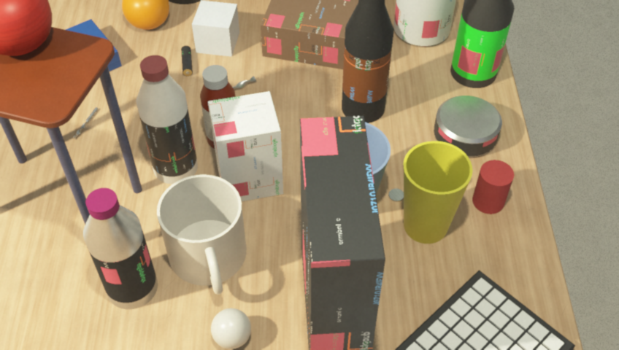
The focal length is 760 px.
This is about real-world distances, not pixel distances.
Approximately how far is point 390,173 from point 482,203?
12.3 cm

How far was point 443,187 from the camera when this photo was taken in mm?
899

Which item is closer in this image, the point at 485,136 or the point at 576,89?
the point at 485,136

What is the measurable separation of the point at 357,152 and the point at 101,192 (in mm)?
254

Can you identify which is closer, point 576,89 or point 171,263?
point 171,263

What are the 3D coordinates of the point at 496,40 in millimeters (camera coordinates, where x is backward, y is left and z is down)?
(-1003, -246, -177)

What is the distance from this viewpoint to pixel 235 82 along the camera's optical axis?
3.531 feet

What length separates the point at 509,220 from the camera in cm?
92.8

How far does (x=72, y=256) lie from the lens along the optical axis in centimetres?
89.5

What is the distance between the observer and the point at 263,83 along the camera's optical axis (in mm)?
1075

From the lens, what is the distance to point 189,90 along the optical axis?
1066 millimetres

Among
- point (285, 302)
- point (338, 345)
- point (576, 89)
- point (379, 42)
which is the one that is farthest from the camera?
point (576, 89)

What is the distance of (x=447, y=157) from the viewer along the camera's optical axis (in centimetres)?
86.7

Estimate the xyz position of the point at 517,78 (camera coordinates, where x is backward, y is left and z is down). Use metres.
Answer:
(-2.337, -0.640, -0.297)

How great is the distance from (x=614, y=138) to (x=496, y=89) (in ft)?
4.18

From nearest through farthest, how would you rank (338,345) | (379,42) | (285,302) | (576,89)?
(338,345), (285,302), (379,42), (576,89)

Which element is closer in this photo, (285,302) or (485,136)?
(285,302)

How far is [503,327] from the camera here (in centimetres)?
82.3

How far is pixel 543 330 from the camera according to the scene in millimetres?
817

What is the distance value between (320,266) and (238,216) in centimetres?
21.3

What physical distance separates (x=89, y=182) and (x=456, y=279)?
1.541ft

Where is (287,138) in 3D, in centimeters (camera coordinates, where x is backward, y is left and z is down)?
(-101.1, 3.0, -4.9)

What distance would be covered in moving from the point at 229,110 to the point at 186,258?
6.99 inches
